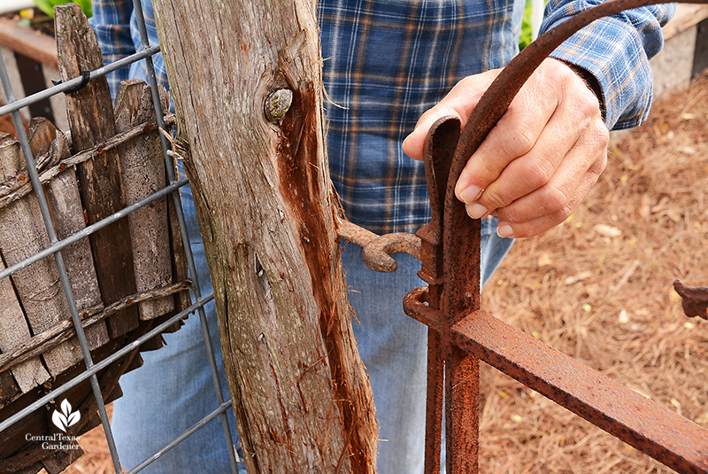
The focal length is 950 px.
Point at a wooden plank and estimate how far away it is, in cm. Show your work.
Position in the image: (142, 187)
Opposite edges: (134, 79), (156, 316)
Apparent size = sqrt((156 - 134)^2 + (316 - 79)^2) = 238 px
Real size: about 20.0 cm
Distance from the camera = focal length * real size / apparent size = 950 * 20.0 / 238 = 79.8 cm
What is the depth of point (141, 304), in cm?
83.1
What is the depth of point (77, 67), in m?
0.719
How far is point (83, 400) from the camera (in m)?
0.830
